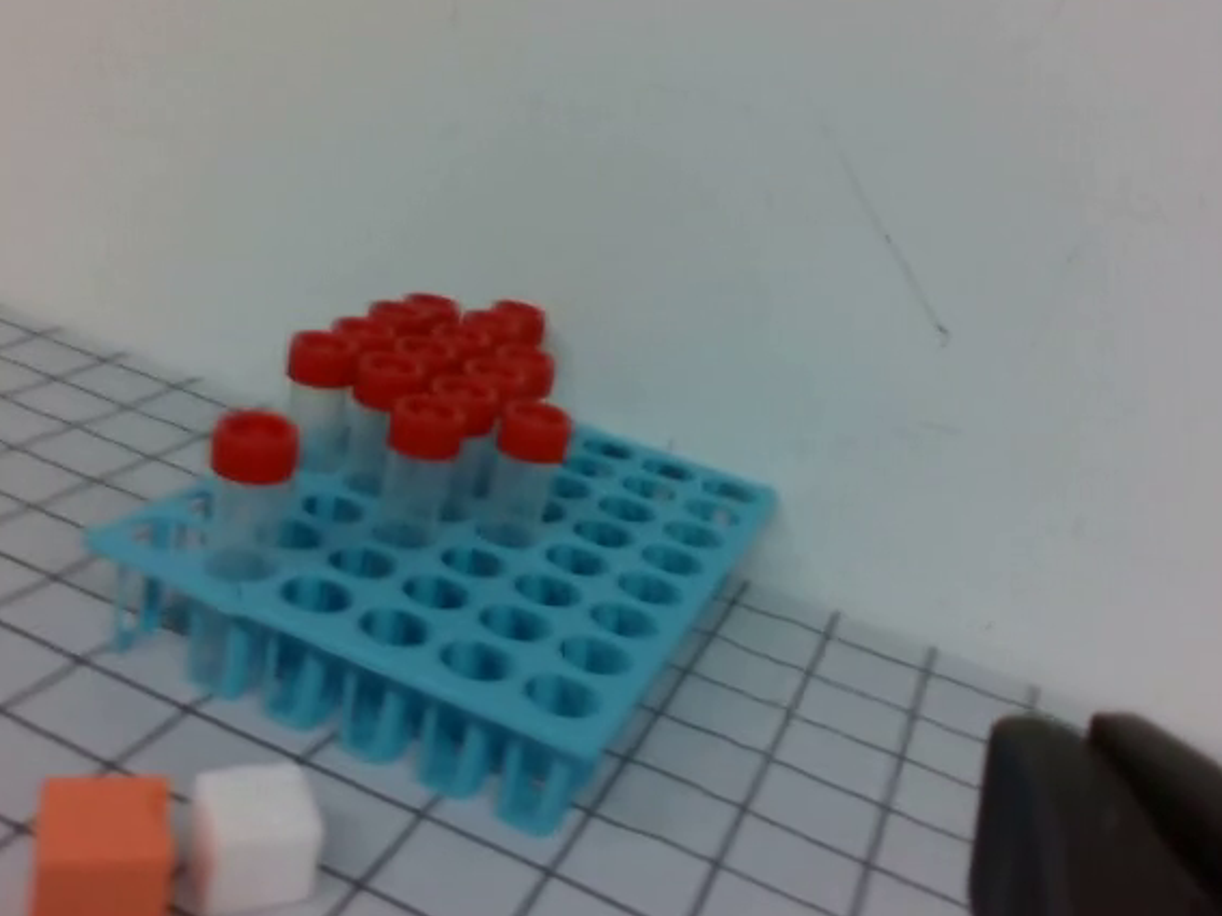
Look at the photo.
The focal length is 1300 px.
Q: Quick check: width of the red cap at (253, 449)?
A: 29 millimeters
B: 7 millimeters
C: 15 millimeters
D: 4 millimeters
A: A
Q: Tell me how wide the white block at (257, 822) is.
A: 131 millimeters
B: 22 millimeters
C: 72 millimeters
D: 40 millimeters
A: D
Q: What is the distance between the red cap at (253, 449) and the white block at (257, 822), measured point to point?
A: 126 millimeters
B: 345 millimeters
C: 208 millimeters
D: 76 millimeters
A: A
